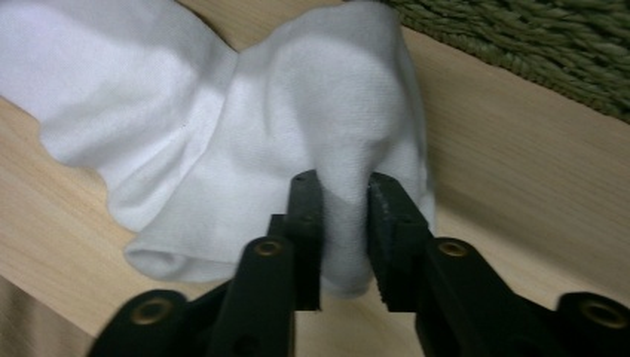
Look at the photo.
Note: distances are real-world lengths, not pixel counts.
Question: Any idea how far pixel (327, 316) is from pixel (553, 231)?
Answer: 93 millimeters

Question: How far is pixel (204, 277) from where the picture was taken?
Answer: 114 millimeters

Question: Can you tell how far pixel (327, 316) is from the camera?
Answer: 129 millimeters

Question: From where this photo was taken, how far away is pixel (176, 284)?
Answer: 124 millimeters

Question: what is distance of pixel (553, 231) to the camera
Answer: 123 millimeters

Question: Work out how far pixel (516, 43) is from the camera's viewpoint.
Answer: 111 millimeters

Question: Pixel (180, 125) is how far from the camera?
Answer: 123 millimeters

